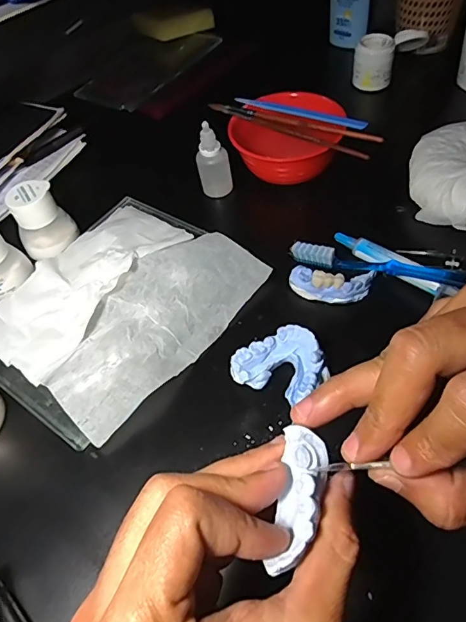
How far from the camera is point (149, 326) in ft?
1.168

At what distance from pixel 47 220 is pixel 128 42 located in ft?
1.280

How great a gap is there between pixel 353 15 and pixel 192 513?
24.06 inches

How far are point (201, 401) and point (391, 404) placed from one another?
178mm

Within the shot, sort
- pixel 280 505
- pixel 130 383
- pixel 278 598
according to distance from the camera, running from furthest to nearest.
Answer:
1. pixel 130 383
2. pixel 280 505
3. pixel 278 598

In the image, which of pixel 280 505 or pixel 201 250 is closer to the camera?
pixel 280 505

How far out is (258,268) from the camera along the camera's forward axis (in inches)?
14.84

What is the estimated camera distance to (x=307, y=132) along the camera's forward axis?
0.404m

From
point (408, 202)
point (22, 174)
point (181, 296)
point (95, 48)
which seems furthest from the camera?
point (95, 48)

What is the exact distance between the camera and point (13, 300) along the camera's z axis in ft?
1.239

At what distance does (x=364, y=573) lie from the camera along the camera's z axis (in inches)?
10.31

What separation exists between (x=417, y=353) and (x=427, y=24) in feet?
1.755

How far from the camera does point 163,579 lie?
0.155 metres

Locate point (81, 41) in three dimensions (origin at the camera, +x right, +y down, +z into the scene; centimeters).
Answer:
(-22.0, -39.2, 64.2)

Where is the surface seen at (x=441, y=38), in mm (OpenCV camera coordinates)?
(259, -337, 538)

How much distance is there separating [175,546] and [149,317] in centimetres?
21.5

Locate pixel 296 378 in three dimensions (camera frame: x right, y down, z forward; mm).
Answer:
(43, 44, 317)

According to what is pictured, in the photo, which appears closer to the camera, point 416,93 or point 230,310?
point 230,310

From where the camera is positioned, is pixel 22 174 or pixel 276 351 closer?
pixel 276 351

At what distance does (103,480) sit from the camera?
12.27 inches

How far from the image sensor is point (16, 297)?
37.9cm

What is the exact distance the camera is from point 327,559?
185 mm

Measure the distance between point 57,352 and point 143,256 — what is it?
9.9cm
